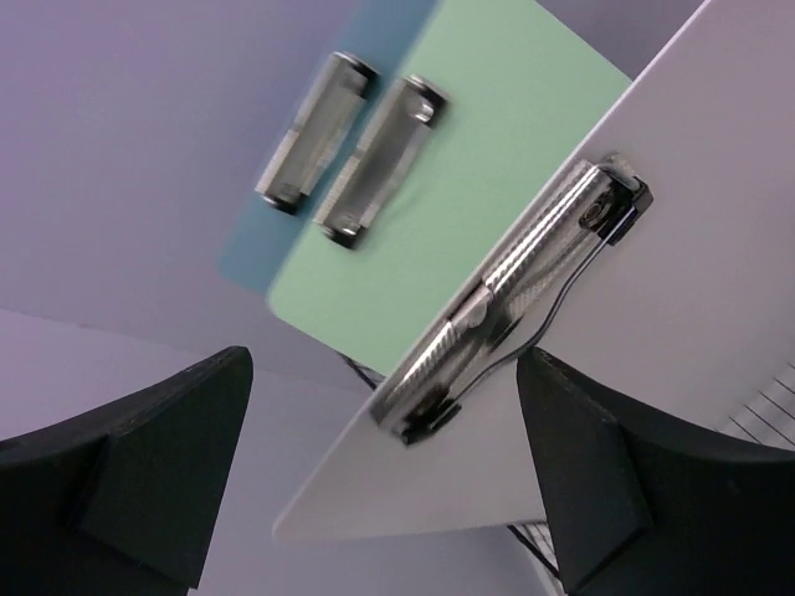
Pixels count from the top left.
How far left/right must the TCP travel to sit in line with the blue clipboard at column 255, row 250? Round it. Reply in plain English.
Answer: About 8 cm to the left.
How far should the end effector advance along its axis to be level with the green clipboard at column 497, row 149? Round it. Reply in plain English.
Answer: 14 cm or so.
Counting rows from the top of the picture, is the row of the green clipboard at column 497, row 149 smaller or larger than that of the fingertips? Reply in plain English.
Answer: The row number is smaller for the green clipboard at column 497, row 149.
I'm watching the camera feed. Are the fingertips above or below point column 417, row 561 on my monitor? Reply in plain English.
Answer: In the frame, the fingertips are above point column 417, row 561.
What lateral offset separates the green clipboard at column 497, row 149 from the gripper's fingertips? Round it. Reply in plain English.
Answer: Just about 6 cm to the right.
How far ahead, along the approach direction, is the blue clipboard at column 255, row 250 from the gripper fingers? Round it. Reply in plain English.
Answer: 13 cm ahead.
